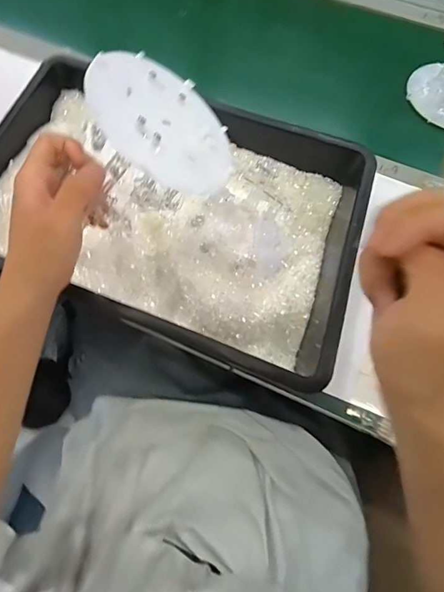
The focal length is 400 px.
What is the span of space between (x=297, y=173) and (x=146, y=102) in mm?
269

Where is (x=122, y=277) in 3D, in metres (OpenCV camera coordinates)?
(-0.112, -0.023, 0.440)

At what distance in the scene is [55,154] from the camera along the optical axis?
11.34 inches

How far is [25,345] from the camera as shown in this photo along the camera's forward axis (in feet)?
1.093

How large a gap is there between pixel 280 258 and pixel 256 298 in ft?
0.187

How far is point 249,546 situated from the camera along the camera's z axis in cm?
44.6

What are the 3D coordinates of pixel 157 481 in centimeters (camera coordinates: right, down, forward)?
(-7.1, 19.1, 46.6)

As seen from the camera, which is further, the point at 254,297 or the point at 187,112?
the point at 254,297

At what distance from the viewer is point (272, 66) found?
0.820 m

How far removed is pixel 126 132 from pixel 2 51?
0.505m

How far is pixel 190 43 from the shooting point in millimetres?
768

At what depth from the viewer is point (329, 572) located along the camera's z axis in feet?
1.576

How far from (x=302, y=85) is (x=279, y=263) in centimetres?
57.6

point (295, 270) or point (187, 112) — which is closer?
point (187, 112)

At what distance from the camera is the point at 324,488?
519mm

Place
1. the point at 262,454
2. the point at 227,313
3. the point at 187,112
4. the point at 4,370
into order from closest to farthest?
the point at 187,112, the point at 4,370, the point at 227,313, the point at 262,454

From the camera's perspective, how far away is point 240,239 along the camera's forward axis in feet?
1.506

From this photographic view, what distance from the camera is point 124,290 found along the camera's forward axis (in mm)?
439

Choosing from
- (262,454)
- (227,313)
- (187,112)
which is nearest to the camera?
(187,112)

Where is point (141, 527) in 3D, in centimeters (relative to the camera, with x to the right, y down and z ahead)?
(-8.3, 22.4, 44.2)

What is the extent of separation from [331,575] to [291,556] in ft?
0.166

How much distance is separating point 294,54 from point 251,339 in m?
0.676

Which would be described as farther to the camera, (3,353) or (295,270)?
(295,270)
